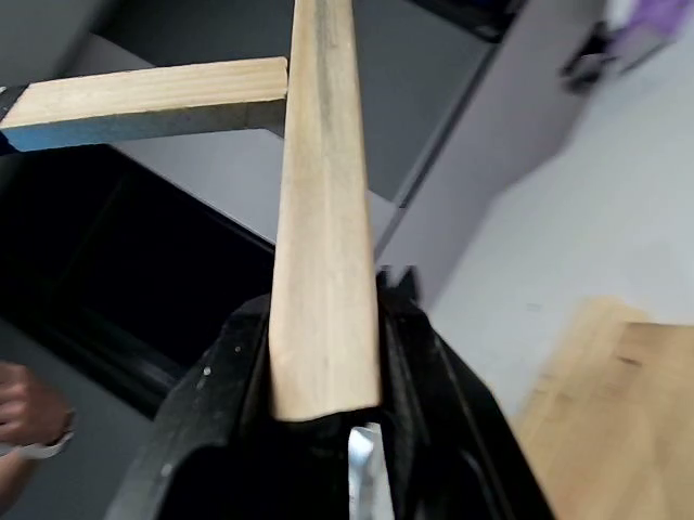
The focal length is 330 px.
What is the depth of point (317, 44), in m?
0.109
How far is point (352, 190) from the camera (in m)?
0.086
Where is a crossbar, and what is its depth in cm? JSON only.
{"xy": [141, 96], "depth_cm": 11.5}
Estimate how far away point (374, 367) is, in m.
0.064
